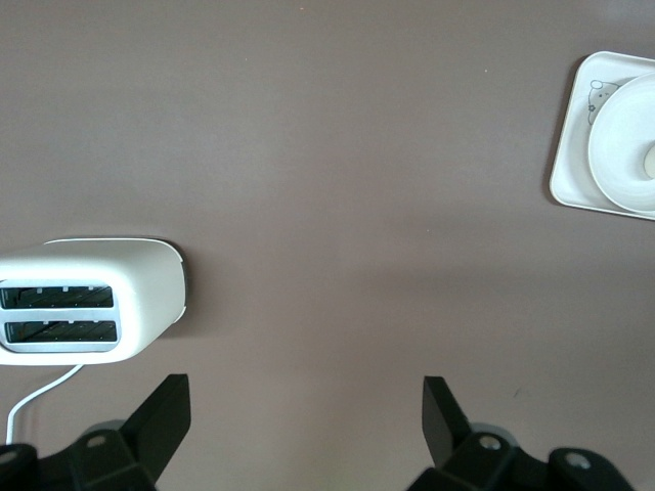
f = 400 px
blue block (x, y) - can't see any blue block
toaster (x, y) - (92,304)
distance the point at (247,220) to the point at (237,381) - 260 millimetres
